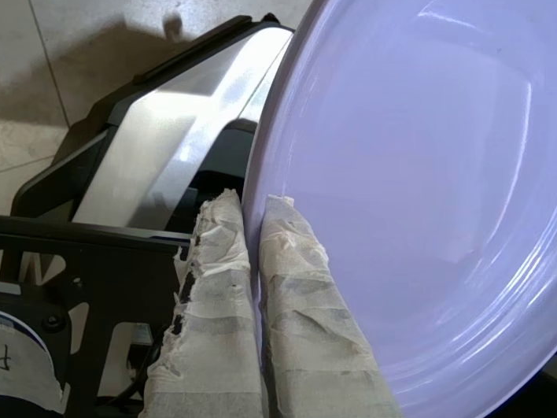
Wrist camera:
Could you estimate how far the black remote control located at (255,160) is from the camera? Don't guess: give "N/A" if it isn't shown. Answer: N/A
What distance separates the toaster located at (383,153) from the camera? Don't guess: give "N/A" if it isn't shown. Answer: N/A
